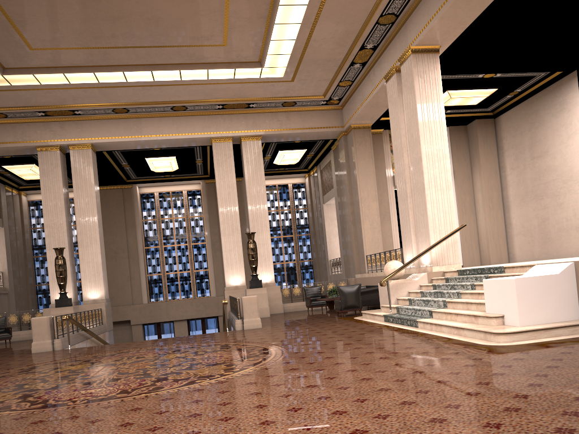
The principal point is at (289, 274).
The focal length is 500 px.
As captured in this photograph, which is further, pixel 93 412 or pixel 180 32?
pixel 180 32

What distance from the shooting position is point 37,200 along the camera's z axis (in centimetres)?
2346

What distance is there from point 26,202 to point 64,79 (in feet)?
37.0

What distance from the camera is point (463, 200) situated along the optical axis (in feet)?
62.0

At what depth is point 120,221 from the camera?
23399 millimetres

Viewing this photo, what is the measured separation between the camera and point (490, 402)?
3.80 metres

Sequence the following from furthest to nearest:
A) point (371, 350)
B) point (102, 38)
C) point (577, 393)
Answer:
point (102, 38), point (371, 350), point (577, 393)

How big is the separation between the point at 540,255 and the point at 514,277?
433 inches

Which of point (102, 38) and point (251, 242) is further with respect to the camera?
point (251, 242)

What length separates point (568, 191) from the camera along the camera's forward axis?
15123 mm

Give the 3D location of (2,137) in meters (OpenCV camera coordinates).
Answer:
(-9.38, -4.48, 16.28)

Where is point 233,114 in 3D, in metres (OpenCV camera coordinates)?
(-1.95, -5.58, 17.46)

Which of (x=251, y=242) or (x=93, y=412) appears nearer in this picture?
(x=93, y=412)

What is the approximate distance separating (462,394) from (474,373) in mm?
833

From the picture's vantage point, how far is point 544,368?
4.76 m

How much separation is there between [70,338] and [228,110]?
948cm

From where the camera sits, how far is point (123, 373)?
280 inches

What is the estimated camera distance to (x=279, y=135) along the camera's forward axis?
58.8 ft

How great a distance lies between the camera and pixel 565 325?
657cm

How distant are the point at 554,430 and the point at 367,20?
11679 mm

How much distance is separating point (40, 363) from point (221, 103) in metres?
10.7

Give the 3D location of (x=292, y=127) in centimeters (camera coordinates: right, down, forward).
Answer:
(9, -524, 1777)

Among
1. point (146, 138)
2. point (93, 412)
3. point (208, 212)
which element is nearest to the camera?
point (93, 412)
